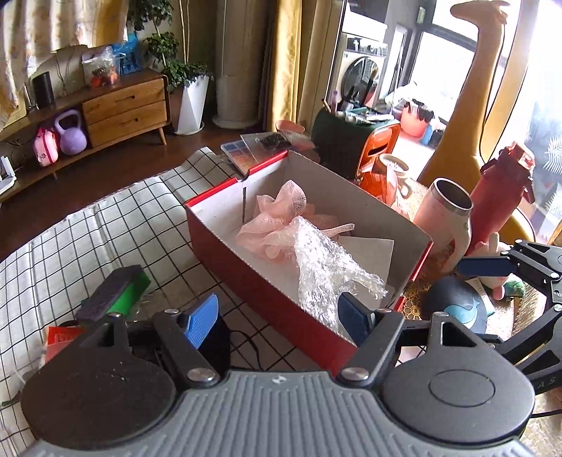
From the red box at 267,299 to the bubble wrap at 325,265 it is 3.0 inches.
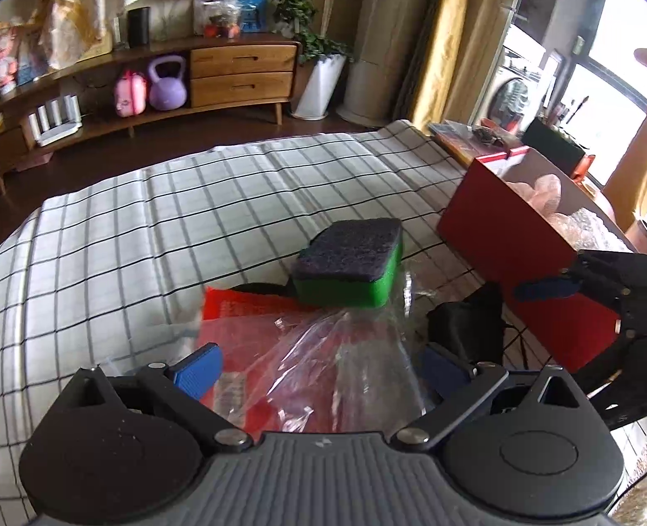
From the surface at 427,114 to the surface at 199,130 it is 48.2 inches.
